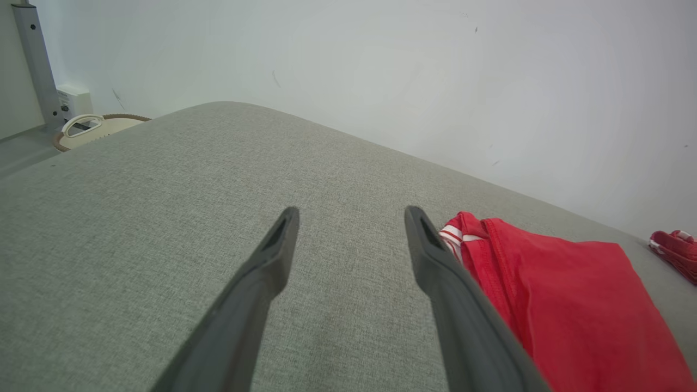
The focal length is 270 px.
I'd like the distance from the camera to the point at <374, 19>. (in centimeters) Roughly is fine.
Approximately 52 centimeters.
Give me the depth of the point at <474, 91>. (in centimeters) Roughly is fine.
It's about 56 centimeters away.
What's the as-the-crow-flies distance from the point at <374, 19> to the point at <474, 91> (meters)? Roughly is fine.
They're about 0.26 meters apart.
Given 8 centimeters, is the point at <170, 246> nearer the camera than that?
no
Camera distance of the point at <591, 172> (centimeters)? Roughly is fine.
Maybe 60 centimeters.
